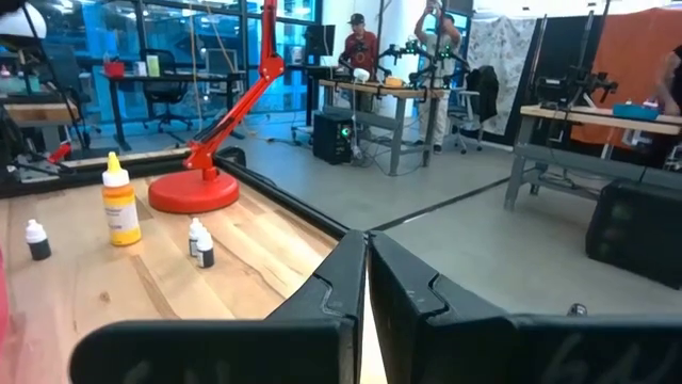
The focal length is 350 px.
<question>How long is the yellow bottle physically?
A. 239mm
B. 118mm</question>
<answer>B. 118mm</answer>
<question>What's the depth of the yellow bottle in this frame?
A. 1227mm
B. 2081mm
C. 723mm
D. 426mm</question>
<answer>D. 426mm</answer>
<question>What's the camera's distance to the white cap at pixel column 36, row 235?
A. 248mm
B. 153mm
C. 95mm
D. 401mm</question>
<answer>D. 401mm</answer>
